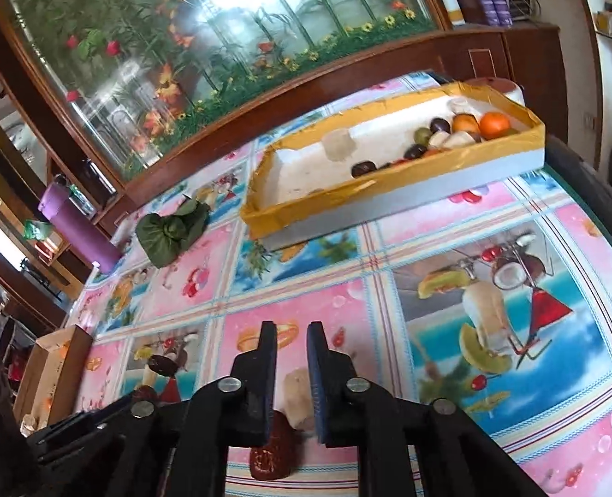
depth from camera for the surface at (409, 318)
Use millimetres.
Relative to the camera, the surface at (409, 318) sits at a depth of 167 millimetres.
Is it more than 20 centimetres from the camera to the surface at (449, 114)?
Yes.
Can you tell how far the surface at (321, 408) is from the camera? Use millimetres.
In camera coordinates, the surface at (321, 408) has a depth of 72 millimetres.
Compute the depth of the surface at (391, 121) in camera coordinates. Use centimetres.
Seen from the camera, the surface at (391, 121) lies at a depth of 33.0 centimetres.
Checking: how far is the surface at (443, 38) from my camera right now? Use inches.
Relative to the camera, the surface at (443, 38) sits at a depth of 33.0 inches.
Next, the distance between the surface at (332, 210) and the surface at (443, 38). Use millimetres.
The distance from the surface at (332, 210) to the surface at (443, 38) is 1191 millimetres.
